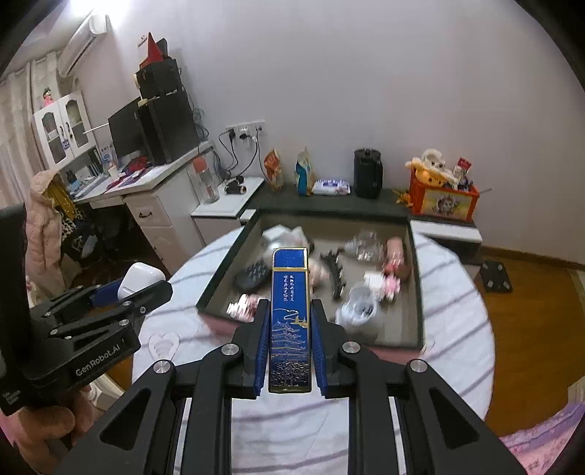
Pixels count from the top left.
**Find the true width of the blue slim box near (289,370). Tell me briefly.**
It measures about 0.017m.

